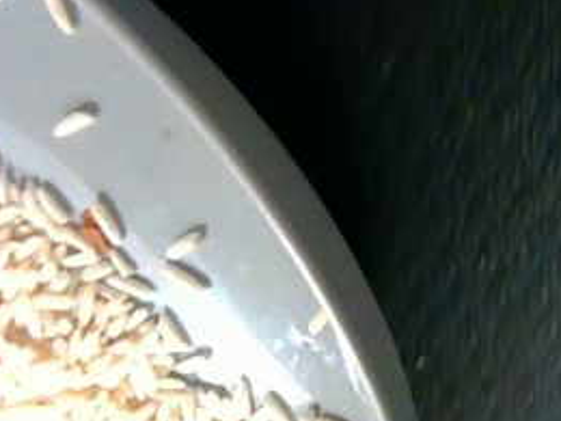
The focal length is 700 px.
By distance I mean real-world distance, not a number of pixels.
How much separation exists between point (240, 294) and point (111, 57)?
0.04 meters

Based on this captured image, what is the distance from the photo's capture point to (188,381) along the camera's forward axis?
0.12 m

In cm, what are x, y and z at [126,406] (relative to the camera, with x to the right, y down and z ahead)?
(-2.5, 3.3, 12.5)

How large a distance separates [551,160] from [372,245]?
3.0 cm

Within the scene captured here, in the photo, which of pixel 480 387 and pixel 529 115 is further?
pixel 480 387

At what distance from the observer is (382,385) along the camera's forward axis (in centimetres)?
8.8

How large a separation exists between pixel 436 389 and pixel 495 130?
47 mm

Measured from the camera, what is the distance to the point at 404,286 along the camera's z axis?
107mm

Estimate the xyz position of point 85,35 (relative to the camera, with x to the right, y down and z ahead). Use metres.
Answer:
(-0.026, -0.024, 0.104)

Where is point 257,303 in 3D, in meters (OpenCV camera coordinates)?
(-0.003, 0.014, 0.109)

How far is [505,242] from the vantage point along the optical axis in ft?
0.32

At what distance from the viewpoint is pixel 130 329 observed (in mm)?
120

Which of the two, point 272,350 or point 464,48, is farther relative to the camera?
point 272,350

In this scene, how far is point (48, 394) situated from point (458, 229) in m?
0.08

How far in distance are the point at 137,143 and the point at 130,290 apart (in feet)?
0.08

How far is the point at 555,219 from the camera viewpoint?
0.09 metres

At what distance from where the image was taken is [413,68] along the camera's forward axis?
0.09 m

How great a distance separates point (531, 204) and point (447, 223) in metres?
0.01

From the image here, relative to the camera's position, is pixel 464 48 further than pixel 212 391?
No

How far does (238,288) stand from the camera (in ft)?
0.36

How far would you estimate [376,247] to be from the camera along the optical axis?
0.10 m
